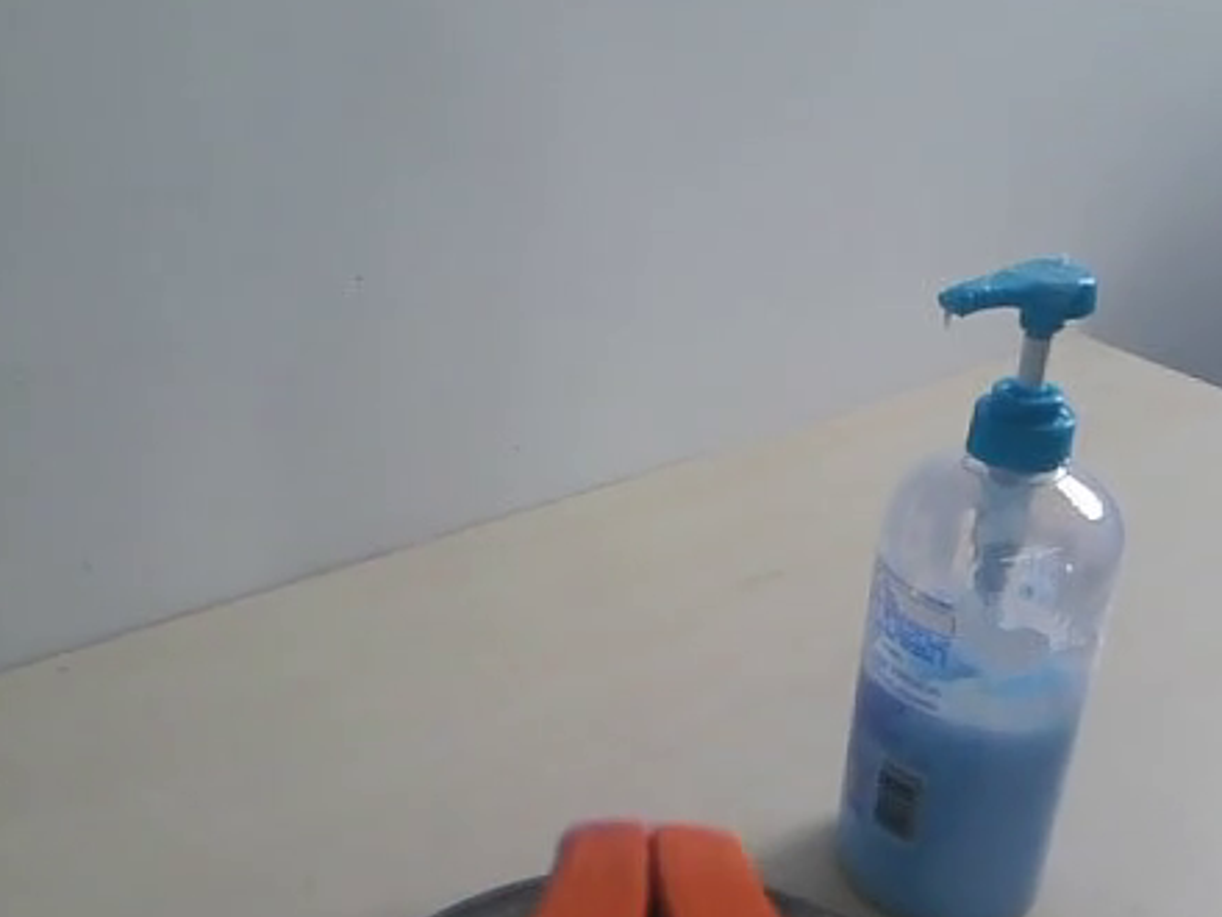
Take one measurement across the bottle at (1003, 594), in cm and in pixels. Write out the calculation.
Real size ≈ 8.1 cm
Endpoints: (874, 562), (1104, 619)
Size in pixels = √((1104 - 874)² + (619 - 562)²) = 237 px
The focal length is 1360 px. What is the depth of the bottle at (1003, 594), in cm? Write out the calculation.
Distance from the camera = focal length × real size / size in pixels = 1360 × 8.1 / 237 = 46.5 cm
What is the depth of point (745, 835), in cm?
58.4
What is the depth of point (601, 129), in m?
0.724
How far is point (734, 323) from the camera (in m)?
0.852
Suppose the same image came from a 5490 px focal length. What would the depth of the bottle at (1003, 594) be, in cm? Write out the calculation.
Distance from the camera = focal length × real size / size in pixels = 5490 × 8.1 / 237 = 187.6 cm
